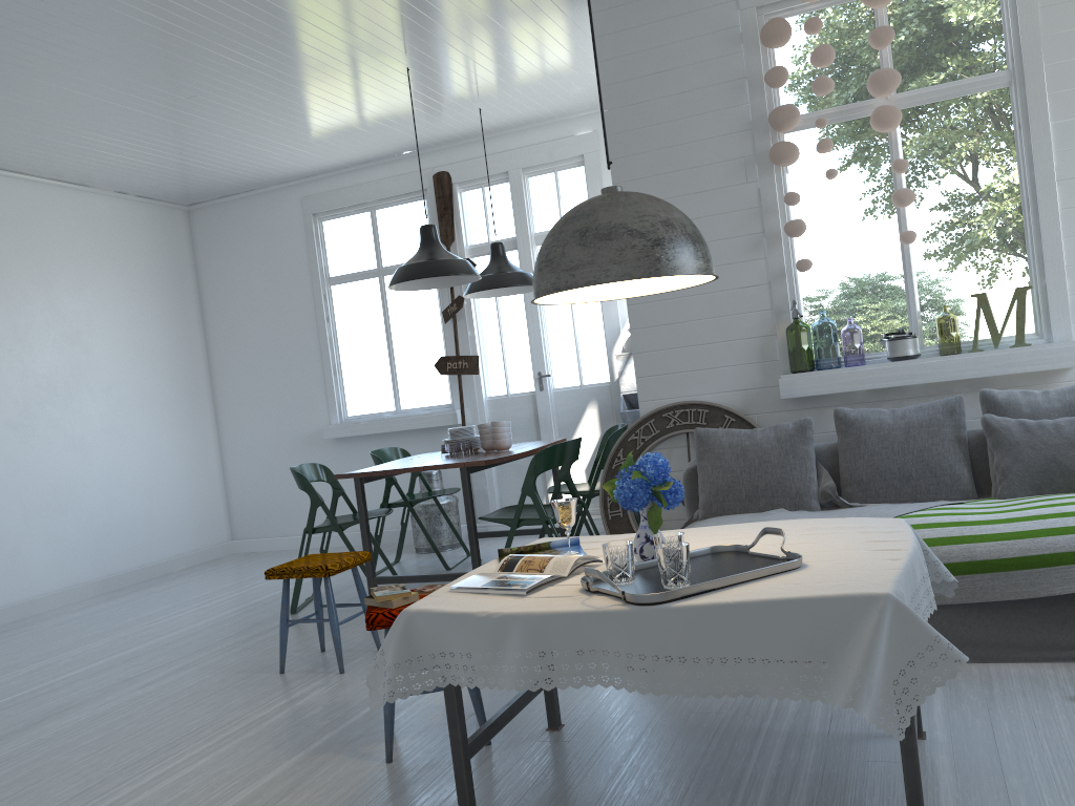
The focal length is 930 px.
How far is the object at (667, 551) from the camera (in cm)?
274.8
